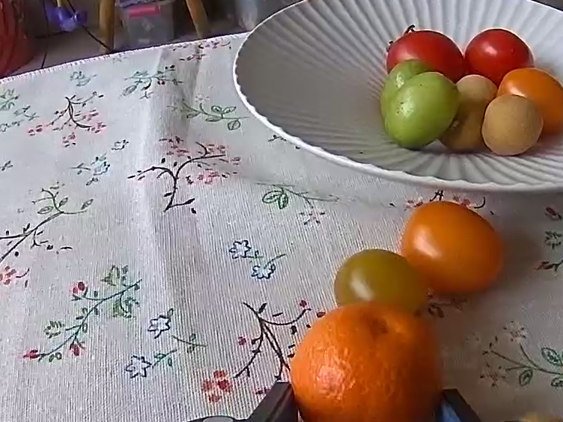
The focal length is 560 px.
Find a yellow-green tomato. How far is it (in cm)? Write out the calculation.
Location: (380, 280)
Endpoints: (336, 274), (426, 284)
Size in pixels = √((426 − 336)² + (284 − 274)²) = 91 px
Actual size ≈ 3.0 cm
Depth = focal length × actual size / size in pixels = 560 × 3.0 / 91 = 18.5 cm
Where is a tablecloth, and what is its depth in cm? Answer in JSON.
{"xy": [83, 223], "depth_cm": 22.3}
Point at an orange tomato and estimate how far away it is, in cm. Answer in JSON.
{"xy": [451, 247], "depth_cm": 18.9}
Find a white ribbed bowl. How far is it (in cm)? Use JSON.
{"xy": [308, 58], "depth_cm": 27.4}
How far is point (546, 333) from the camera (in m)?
0.192
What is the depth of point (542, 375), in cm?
17.9
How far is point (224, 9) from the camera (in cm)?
113.5
